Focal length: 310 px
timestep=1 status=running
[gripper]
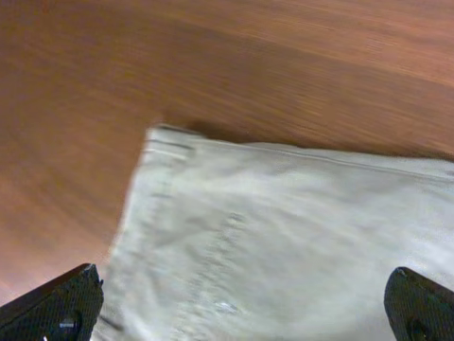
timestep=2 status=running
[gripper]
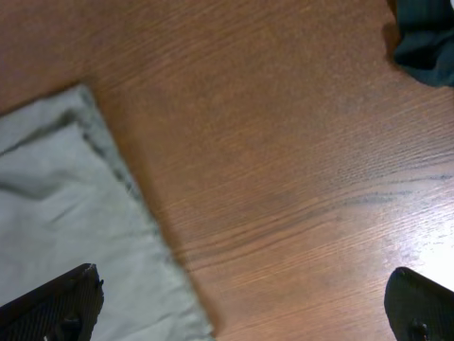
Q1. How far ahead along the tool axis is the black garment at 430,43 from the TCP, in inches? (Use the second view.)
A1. About 6.7 in.

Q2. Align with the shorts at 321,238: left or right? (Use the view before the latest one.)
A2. Right.

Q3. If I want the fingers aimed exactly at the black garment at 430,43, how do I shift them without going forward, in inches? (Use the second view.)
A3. Right by 5.4 in, up by 2.5 in.

